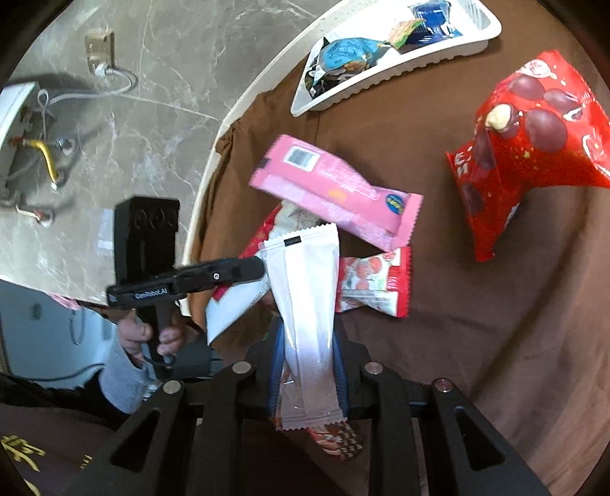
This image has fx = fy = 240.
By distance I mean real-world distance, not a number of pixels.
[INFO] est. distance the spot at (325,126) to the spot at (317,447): 368 mm
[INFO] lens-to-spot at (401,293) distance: 141 mm
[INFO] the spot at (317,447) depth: 183 mm
